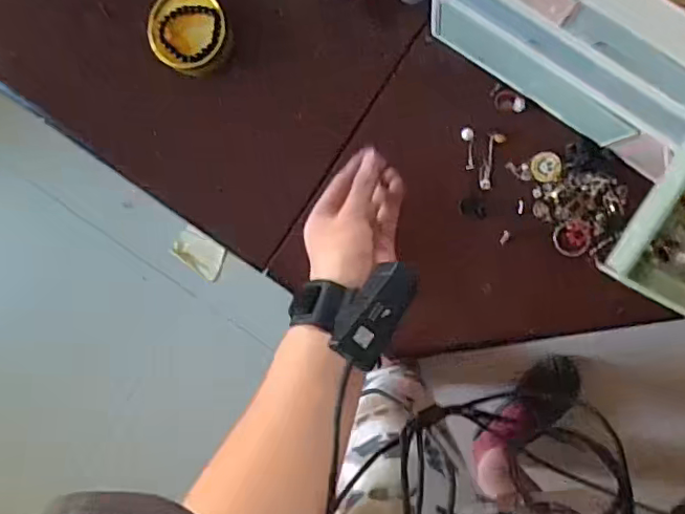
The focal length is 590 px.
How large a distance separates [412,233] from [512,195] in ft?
0.361

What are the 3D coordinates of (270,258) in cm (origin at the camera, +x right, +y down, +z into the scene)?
(-7.9, 0.2, 64.9)

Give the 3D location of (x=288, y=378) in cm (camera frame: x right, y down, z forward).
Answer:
(-3.6, 8.1, 39.2)

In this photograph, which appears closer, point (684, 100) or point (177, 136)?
point (684, 100)

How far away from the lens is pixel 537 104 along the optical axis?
58.4 cm

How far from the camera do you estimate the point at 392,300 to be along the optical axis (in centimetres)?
38.1

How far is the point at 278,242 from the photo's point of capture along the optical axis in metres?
0.646

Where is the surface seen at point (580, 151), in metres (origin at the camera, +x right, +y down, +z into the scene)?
(0.237, -0.105, 0.582)

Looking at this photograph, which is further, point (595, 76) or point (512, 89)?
point (512, 89)

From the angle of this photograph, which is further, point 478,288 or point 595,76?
point 478,288

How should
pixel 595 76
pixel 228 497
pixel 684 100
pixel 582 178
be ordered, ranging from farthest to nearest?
pixel 582 178 → pixel 595 76 → pixel 684 100 → pixel 228 497

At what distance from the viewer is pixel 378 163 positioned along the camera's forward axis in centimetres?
46.7

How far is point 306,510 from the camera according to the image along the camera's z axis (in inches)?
14.26

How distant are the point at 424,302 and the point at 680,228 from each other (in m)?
0.266

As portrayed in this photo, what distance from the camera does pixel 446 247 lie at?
24.06 inches

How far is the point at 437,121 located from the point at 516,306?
0.685 ft

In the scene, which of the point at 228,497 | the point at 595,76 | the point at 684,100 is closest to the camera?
the point at 228,497

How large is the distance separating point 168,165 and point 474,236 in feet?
1.116

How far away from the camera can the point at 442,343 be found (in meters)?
0.607

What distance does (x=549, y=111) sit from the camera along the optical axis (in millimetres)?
584

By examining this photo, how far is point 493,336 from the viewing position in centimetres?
60.8

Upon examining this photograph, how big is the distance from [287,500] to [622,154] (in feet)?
1.481

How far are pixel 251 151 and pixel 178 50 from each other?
126mm
